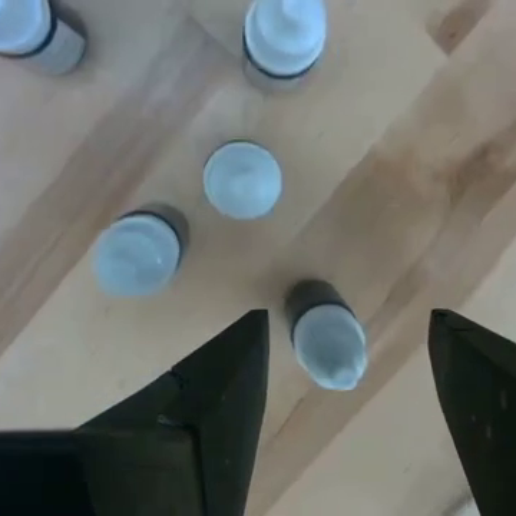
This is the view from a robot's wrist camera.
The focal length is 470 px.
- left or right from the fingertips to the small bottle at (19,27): left
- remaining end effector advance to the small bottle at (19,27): 0.6 cm
